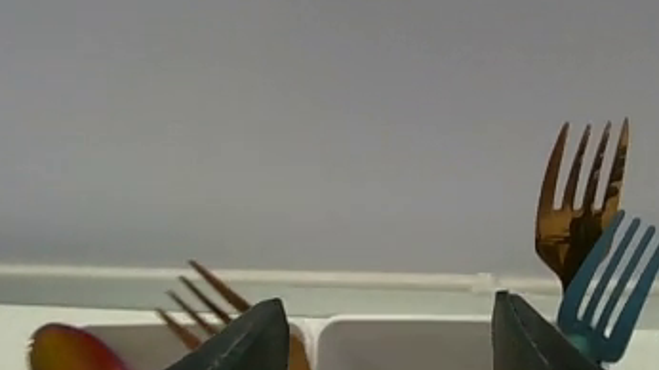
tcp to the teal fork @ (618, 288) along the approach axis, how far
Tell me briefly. Close to 42mm.
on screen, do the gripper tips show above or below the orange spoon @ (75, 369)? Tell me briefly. In the photo, the gripper tips are above the orange spoon @ (75, 369).
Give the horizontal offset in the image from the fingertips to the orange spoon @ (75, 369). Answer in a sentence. That's 114mm to the left.
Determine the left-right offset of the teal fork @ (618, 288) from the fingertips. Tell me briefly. About 64mm to the right.
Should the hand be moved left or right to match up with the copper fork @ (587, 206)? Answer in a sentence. Pretty sure it's right.
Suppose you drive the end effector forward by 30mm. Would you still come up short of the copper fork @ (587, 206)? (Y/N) Y
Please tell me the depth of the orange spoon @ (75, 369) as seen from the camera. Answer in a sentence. That's 263mm.
